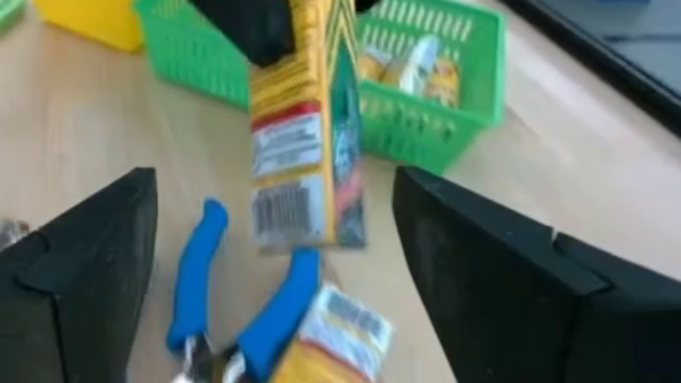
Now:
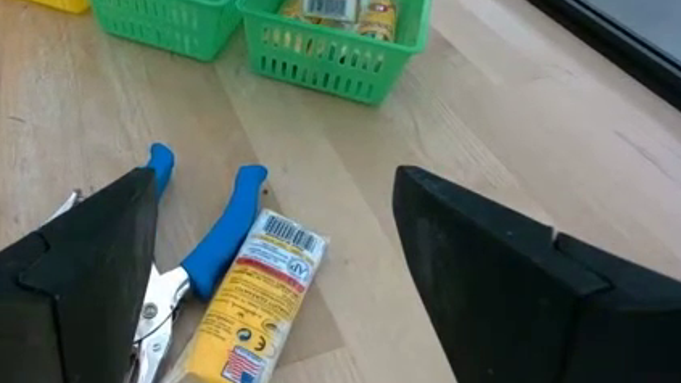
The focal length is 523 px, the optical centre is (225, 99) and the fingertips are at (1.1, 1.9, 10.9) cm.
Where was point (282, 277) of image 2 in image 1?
[347, 365]
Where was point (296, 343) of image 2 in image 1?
out of view
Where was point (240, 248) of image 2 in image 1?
[300, 325]
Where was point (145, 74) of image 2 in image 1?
[196, 122]
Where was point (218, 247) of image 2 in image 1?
[276, 322]
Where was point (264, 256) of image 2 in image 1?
[327, 339]
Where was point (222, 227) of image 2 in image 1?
[281, 301]
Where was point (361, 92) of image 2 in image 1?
[425, 159]
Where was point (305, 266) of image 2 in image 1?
[371, 355]
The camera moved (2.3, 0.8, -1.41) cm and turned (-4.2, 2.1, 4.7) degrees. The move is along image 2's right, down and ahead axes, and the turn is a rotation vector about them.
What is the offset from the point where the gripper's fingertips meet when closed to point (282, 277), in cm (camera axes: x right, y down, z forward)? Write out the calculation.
In image 1: (347, 365)
Lens distortion: small
With the camera's turn undone = (347, 365) rotated by (4.2, -2.1, -4.7) degrees = (342, 307)
Shift in x = 342 - 282 = 60 px
Pixels from centre = 342 - 225 = 117 px
Depth = (focal length × move right - pixels from centre × move ahead) / shift = (523 × 2.3 - 117 × (-1.41)) / 60 = (1202.9 - (-164.97)) / 60 = 1367.87 / 60 = 22.8 cm
Right of the camera = (x - centre x) × depth / focal length = (282 - 225) × 22.8 / 523 = 2.5 cm
Down from the camera = (y - centre y) × depth / focal length = (277 - 99) × 22.8 / 523 = 7.8 cm
Offset = (right, down, depth) - fingertips = (2.5, 7.8, 22.8) - (1.1, 1.9, 10.9) = (1.4, 5.9, 11.9) cm
Between the fingers? no
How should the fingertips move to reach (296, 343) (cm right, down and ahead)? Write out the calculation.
In image 1: out of view, so can't triangulate
Depth by eye ≈ 22.1 cm
Right of the camera = (x - centre x) × depth / focal length = (296 - 225) × 22.1 / 523 = 3.0 cm
Down from the camera = (y - centre y) × depth / focal length = (343 - 99) × 22.1 / 523 = 10.3 cm
Offset = (right, down, depth) - fingertips = (3.0, 10.3, 22.1) - (1.1, 1.9, 10.9) = (1.9, 8.4, 11.2) cm
Between the fingers? no
